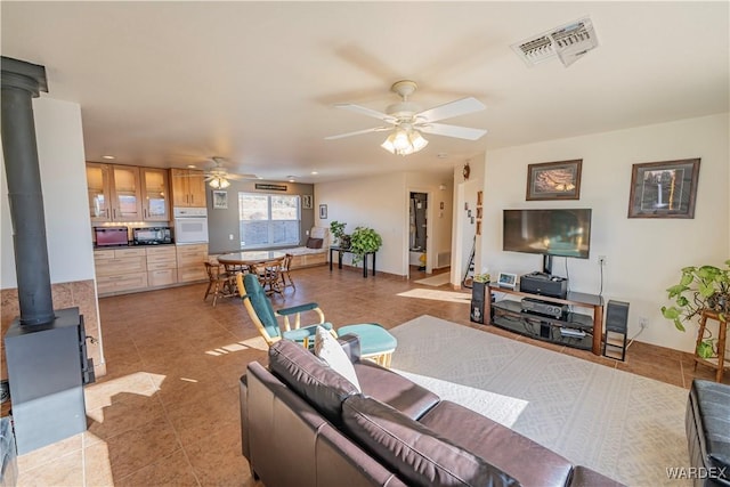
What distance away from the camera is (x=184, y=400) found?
254cm

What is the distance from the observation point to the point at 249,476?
1822 millimetres

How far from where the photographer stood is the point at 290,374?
1.52m

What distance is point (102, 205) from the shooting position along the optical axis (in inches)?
228

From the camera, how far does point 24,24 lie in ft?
5.02

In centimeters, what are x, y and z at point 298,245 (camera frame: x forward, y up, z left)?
(930, -7, 199)

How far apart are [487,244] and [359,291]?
251 cm

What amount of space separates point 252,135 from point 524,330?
411 centimetres

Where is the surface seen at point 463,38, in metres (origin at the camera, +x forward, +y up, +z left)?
(1.67, 1.10, -0.53)

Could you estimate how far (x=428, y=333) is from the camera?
3.92m

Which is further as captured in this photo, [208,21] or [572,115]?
[572,115]

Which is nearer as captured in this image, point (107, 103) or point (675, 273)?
point (107, 103)

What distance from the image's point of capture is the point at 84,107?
270cm

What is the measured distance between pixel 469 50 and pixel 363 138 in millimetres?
2171

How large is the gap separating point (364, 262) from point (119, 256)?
15.8 ft

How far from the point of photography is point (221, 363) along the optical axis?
125 inches

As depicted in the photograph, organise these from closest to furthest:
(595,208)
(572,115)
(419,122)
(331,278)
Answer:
(419,122)
(572,115)
(595,208)
(331,278)

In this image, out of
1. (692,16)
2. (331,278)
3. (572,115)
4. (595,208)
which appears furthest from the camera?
(331,278)

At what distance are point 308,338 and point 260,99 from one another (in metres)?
2.06

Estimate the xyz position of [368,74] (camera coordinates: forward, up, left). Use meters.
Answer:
(2.08, 1.13, -0.03)

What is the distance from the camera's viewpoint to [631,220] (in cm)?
351

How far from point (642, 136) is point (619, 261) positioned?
1.39m

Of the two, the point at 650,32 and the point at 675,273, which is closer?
the point at 650,32
